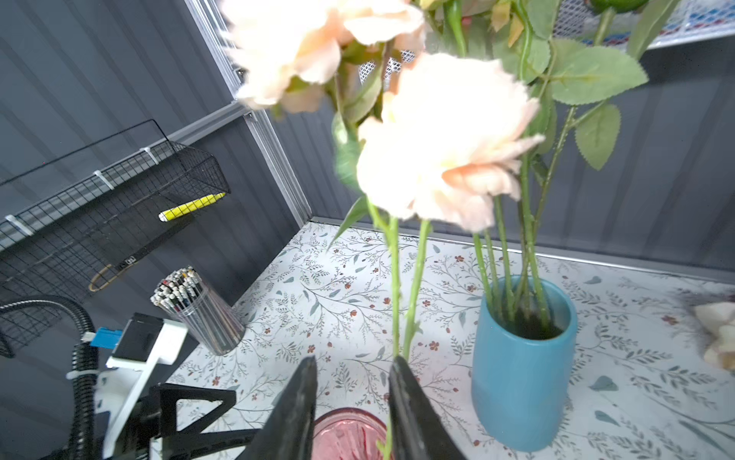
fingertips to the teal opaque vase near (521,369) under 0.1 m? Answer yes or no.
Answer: No
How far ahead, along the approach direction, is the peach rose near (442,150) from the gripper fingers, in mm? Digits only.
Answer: 22
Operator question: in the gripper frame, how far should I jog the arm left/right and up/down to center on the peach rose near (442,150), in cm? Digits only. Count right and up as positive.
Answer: +2.7, +7.1
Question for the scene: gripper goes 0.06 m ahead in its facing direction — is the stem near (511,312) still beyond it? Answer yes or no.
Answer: Yes
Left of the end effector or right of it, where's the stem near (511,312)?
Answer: right
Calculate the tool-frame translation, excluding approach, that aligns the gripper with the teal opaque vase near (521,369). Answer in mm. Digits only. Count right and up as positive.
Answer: +142, -115
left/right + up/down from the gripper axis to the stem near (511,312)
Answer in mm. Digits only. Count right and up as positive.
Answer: +148, -92
